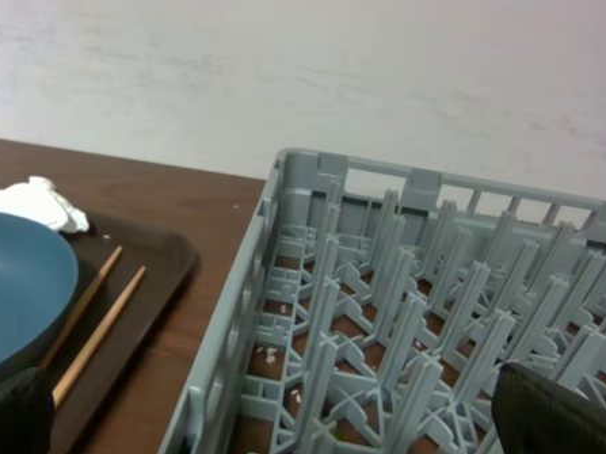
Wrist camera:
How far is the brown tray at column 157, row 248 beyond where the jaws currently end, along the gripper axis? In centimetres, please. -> Close to 32.1 cm.
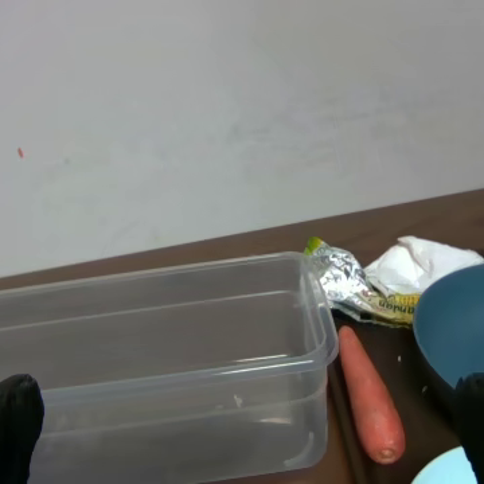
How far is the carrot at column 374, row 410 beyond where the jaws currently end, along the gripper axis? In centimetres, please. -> Close to 13.4 cm.
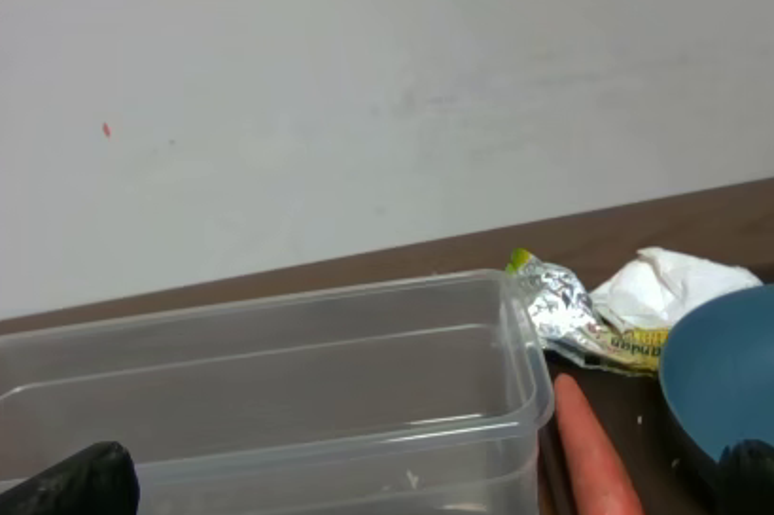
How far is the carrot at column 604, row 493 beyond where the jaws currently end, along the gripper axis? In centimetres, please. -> Close to 13.4 cm.
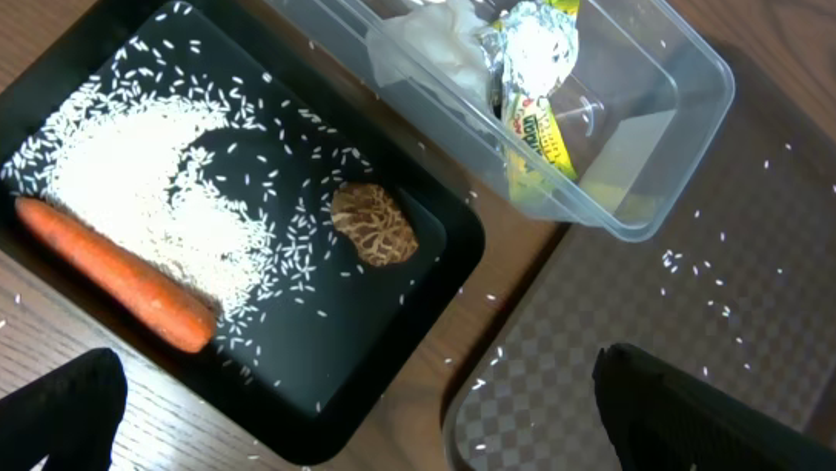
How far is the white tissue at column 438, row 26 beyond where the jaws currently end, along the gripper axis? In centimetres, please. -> Close to 28.7 cm.
